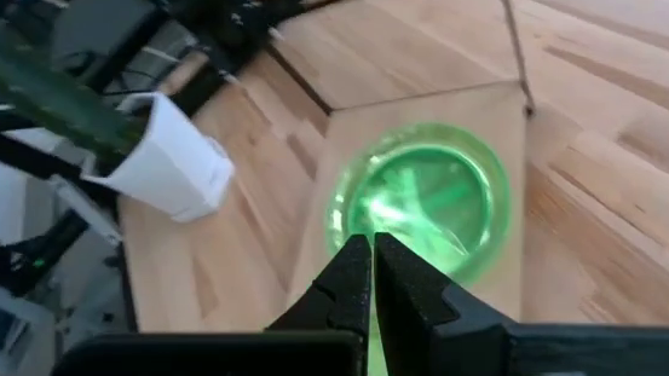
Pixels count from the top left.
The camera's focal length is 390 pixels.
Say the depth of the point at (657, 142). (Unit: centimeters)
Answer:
Roughly 30.2 cm.
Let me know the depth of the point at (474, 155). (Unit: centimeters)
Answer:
Roughly 32.3 cm.
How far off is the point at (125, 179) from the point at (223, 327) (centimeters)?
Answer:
Roughly 20.7 cm.
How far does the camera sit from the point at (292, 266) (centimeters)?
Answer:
Roughly 43.9 cm.
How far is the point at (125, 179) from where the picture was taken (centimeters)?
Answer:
Roughly 45.8 cm.
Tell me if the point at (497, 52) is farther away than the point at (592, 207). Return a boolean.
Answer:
True
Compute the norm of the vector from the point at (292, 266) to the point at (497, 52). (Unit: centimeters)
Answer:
Roughly 32.0 cm.
